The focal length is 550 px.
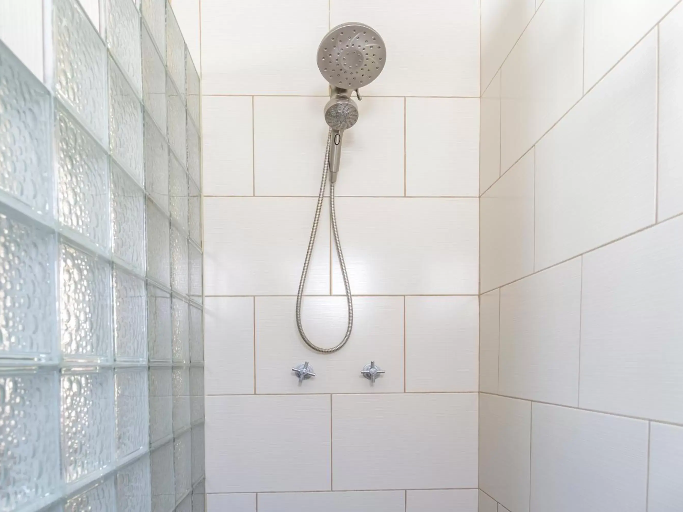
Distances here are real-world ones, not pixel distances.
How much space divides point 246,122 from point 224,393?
790 mm

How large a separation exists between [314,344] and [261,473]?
0.40 meters

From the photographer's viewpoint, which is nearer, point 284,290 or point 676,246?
point 676,246

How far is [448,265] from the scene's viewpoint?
5.36ft

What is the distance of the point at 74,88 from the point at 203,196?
34.2 inches

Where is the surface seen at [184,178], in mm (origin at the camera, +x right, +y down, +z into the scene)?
(-398, -196, 1384)

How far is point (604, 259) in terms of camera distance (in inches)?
34.8

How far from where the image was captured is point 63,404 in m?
0.67

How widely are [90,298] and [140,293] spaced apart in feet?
0.77

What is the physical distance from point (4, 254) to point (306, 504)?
1261mm

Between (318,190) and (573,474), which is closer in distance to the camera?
(573,474)

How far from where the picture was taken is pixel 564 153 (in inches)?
41.0

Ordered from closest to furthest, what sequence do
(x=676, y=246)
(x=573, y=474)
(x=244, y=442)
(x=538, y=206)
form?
1. (x=676, y=246)
2. (x=573, y=474)
3. (x=538, y=206)
4. (x=244, y=442)

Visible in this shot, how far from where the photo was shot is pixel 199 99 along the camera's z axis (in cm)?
160

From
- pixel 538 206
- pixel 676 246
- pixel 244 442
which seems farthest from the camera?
pixel 244 442

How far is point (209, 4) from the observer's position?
5.29 ft

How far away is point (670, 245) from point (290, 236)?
41.9 inches

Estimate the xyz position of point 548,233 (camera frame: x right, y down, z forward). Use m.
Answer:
(0.42, -0.05, 1.11)

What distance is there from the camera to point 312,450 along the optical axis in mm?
1575

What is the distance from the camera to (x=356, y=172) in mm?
1628

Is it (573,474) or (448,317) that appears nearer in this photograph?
(573,474)

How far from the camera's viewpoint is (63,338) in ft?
2.20

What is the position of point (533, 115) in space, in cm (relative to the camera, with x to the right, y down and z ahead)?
(42, -31, 121)
